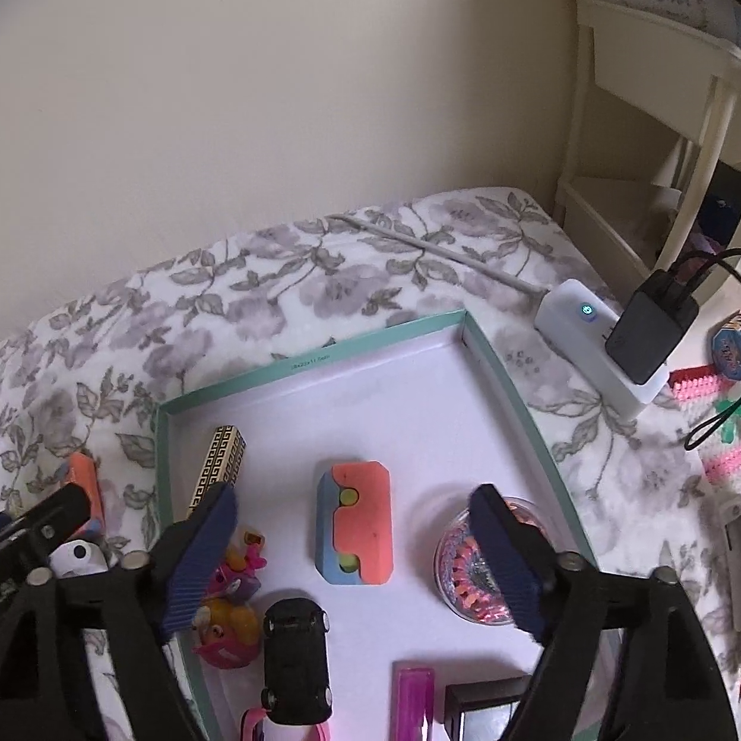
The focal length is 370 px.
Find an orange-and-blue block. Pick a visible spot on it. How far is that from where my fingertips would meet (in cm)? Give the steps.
Where the fingertips would meet: pixel (352, 488), depth ~ 12.9 cm
Orange-and-blue block: pixel (355, 522), depth ~ 18.5 cm
Ahead = object depth - fingertip depth = 18.5 - 12.9 = 5.6 cm
Right of the fingertips ~ 0.2 cm
Down from the fingertips ~ 3.5 cm
Straight-line distance = sqrt(ahead**2 + right**2 + down**2) = sqrt(5.6**2 + 0.2**2 + 3.5**2) = 6.6 cm
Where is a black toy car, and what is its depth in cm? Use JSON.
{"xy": [297, 652], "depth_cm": 14.6}
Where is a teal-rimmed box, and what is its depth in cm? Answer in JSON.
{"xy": [313, 364], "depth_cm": 24.4}
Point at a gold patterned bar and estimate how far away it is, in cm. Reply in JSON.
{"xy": [218, 468], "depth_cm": 19.9}
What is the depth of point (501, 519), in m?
0.085
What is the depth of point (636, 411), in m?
0.198
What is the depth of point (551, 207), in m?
0.415
